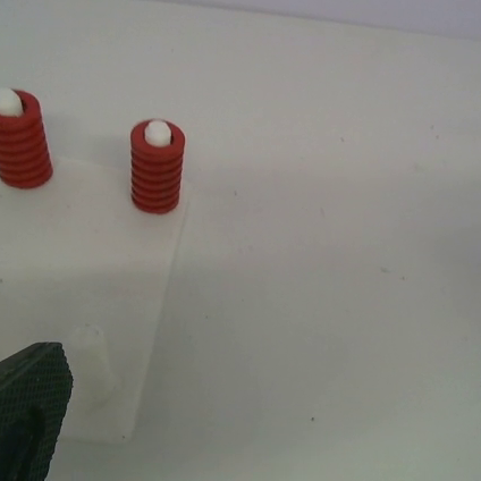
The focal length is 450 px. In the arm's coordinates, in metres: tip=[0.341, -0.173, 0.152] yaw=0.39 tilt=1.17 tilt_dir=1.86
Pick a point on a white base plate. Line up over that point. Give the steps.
White base plate: at (48, 260)
Where the gripper would land: below the picture
Gap right in the picture ~ -0.097 m
Gap up in the picture ~ 0.105 m
Picture right, in the arm's axes = (cos(yaw), sin(yaw)) = (cos(0.39), sin(0.39)) = (0.925, 0.380)
Picture up, in the arm's axes = (-sin(yaw), cos(yaw)) = (-0.380, 0.925)
Move = gap right * picture right + gap up * picture up = -0.097 * (0.925, 0.380) + 0.105 * (-0.380, 0.925) = (-0.130, 0.060) m
Goal = tip + move = (0.341, -0.173) + (-0.130, 0.060) = (0.211, -0.113) m
Length of the move = sqrt((-0.130)**2 + 0.060**2) = 0.143 m
Lined up to begin with (within 0.02 m)? 0.143 >= 0.02, so no
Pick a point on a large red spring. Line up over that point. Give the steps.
Large red spring: at (17, 141)
Where the gripper would land: below the picture
Gap right in the picture ~ -0.121 m
Gap up in the picture ~ 0.151 m
Picture right, in the arm's axes = (cos(yaw), sin(yaw)) = (cos(0.39), sin(0.39)) = (0.925, 0.380)
Picture up, in the arm's axes = (-sin(yaw), cos(yaw)) = (-0.380, 0.925)
Move = gap right * picture right + gap up * picture up = -0.121 * (0.925, 0.380) + 0.151 * (-0.380, 0.925) = (-0.169, 0.094) m
Goal = tip + move = (0.341, -0.173) + (-0.169, 0.094) = (0.172, -0.079) m
Length of the move = sqrt((-0.169)**2 + 0.094**2) = 0.193 m
Lined up to begin with (within 0.02 m)? 0.193 >= 0.02, so no
